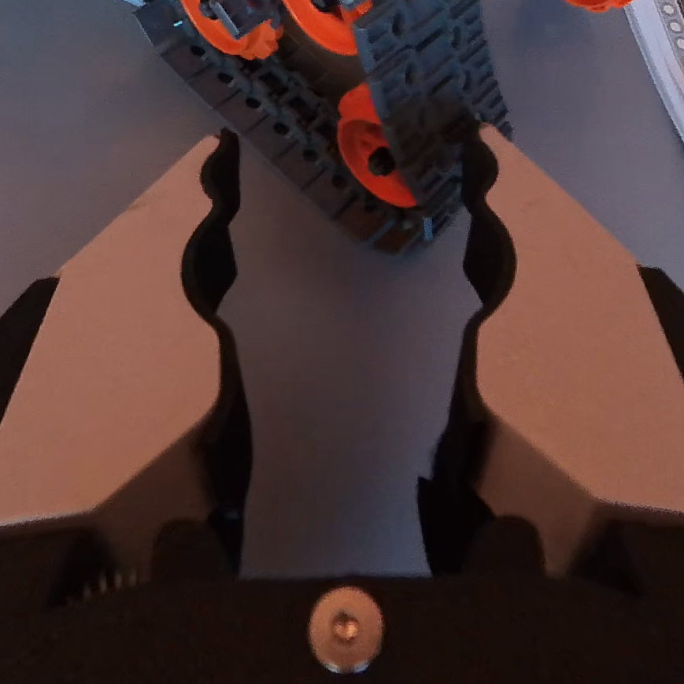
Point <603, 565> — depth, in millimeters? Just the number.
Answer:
70
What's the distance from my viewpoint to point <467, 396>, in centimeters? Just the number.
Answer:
7.9
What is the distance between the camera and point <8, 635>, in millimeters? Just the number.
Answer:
62
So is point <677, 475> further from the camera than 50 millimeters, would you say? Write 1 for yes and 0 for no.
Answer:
1
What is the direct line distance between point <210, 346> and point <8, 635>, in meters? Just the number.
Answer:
0.034
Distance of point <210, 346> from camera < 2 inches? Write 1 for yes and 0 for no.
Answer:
0
